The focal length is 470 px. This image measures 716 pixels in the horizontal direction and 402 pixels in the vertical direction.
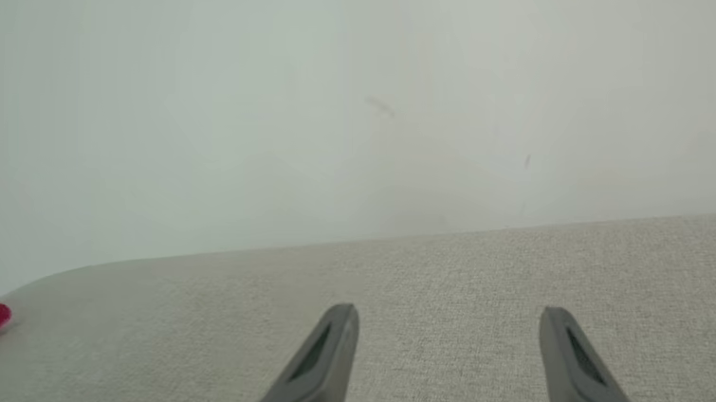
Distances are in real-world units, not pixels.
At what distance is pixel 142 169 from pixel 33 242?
341 mm

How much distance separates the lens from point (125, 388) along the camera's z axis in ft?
0.915

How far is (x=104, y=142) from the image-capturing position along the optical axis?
753 millimetres

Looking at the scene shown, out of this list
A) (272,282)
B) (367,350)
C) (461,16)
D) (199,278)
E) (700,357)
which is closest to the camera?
(700,357)

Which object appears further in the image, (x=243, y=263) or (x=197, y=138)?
(x=197, y=138)

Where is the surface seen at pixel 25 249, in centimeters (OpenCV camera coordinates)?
(-59.3, 9.2, 95.1)

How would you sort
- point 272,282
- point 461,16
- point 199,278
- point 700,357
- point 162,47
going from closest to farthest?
1. point 700,357
2. point 272,282
3. point 199,278
4. point 461,16
5. point 162,47

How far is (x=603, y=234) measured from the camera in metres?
0.293

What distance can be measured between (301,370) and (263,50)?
0.550 metres

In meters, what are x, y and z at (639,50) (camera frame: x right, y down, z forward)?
(0.275, -0.151, 0.431)

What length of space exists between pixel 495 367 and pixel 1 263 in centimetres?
108.6

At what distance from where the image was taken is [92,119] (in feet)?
2.438

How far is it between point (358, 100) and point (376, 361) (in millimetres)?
391

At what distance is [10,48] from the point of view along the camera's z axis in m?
0.744

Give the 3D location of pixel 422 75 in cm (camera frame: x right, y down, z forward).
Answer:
(7.2, -13.8, 52.8)

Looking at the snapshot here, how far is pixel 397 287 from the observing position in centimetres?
29.8

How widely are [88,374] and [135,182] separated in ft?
1.649

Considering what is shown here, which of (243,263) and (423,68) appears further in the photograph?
(423,68)

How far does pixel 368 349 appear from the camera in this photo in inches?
9.59

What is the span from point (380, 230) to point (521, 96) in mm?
254

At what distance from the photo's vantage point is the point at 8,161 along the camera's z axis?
856mm

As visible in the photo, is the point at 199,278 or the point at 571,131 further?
the point at 571,131

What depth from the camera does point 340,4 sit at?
533 mm
